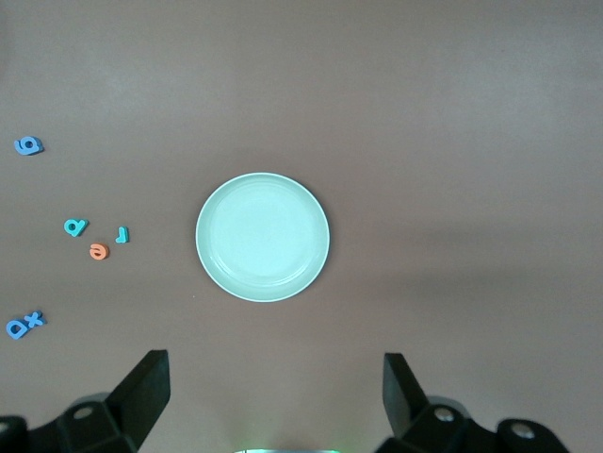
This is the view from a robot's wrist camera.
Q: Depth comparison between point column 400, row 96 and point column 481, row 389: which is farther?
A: point column 481, row 389
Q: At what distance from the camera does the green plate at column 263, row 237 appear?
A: 0.565m
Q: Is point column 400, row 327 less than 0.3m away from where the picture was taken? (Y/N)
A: N
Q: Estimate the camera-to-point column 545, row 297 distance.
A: 0.594m
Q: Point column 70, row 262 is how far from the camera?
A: 0.578m
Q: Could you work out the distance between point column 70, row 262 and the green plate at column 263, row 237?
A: 0.314m
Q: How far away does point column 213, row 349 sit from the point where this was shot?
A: 0.614m
